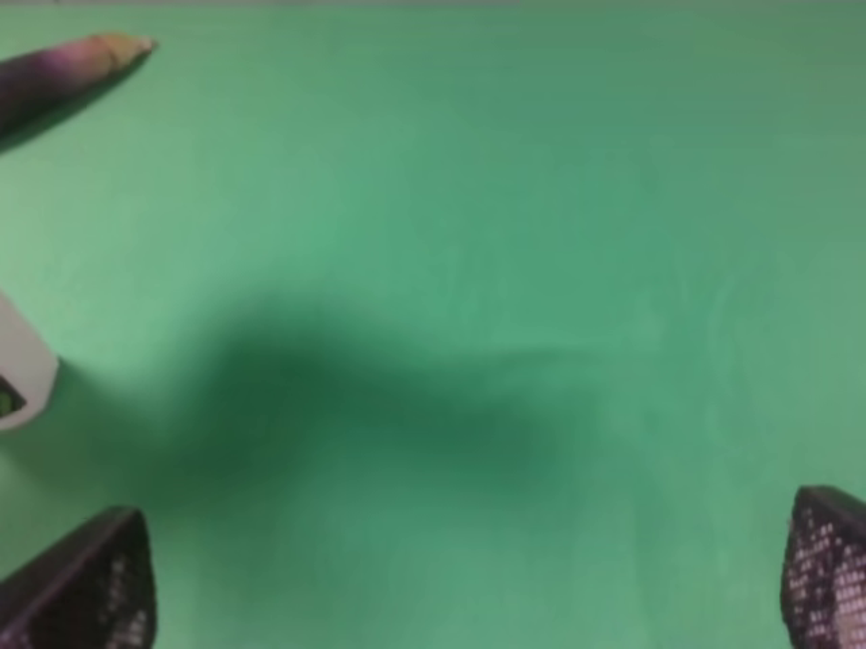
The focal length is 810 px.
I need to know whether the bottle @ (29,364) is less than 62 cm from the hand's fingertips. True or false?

true

